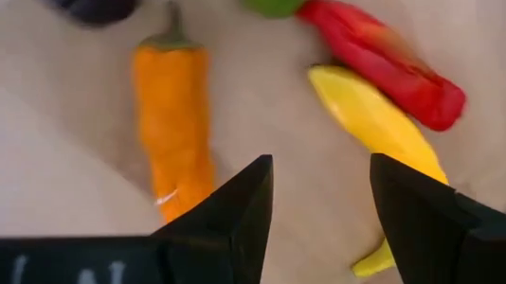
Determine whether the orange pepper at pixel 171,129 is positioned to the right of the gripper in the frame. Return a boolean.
false
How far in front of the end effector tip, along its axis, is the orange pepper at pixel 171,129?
Looks like 33 millimeters.
